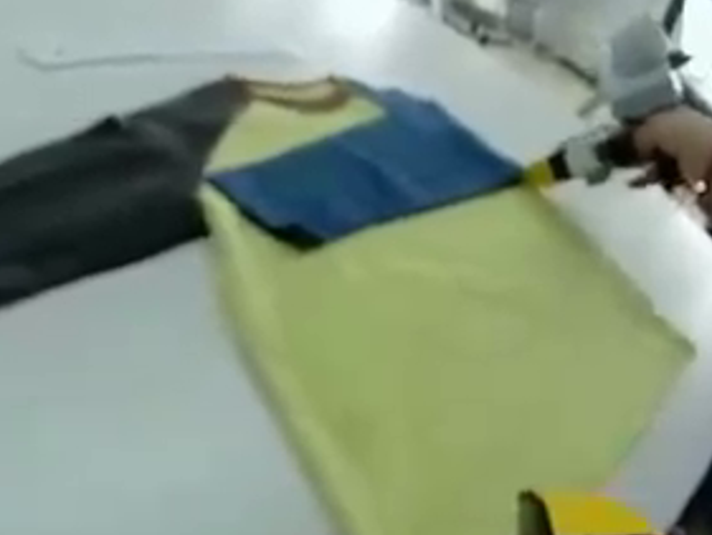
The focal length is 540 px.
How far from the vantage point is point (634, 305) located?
1.411 feet

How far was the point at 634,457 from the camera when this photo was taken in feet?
0.988

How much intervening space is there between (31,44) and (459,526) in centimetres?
54.2

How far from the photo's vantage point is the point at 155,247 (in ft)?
0.948

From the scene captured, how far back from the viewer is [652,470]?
0.984 ft

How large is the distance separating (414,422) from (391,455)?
0.025 meters

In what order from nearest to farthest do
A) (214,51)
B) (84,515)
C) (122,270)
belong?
(84,515) < (122,270) < (214,51)

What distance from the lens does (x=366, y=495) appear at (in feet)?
0.741

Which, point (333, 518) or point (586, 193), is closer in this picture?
point (333, 518)

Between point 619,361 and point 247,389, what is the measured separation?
277 mm

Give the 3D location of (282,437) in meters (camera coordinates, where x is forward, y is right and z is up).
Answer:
(0.233, -0.031, -0.076)

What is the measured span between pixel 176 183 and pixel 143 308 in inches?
4.19

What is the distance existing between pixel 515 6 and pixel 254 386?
370.4 centimetres

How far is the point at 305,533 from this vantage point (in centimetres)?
20.4

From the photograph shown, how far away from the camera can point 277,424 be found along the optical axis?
237 millimetres

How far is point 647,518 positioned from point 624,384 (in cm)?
10.3

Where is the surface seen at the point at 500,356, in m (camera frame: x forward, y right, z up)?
(0.323, 0.091, -0.053)

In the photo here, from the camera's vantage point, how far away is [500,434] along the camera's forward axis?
27.8 centimetres

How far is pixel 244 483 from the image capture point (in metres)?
0.211

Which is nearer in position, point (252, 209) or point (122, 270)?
point (122, 270)

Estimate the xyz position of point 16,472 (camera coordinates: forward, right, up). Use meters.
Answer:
(0.173, -0.131, -0.084)

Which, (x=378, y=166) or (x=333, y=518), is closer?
(x=333, y=518)

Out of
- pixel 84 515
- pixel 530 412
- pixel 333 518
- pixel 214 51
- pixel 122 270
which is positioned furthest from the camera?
pixel 214 51
